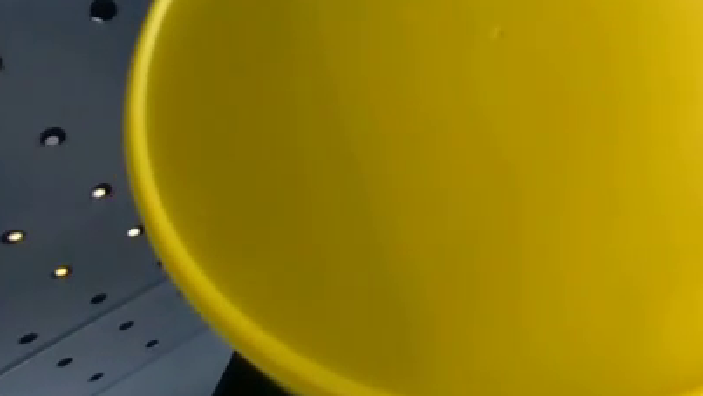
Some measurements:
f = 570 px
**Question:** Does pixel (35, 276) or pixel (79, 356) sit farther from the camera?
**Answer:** pixel (79, 356)

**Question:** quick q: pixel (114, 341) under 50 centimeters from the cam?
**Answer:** Yes.

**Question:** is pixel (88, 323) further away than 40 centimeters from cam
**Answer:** No.

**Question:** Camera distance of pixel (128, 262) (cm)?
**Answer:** 21

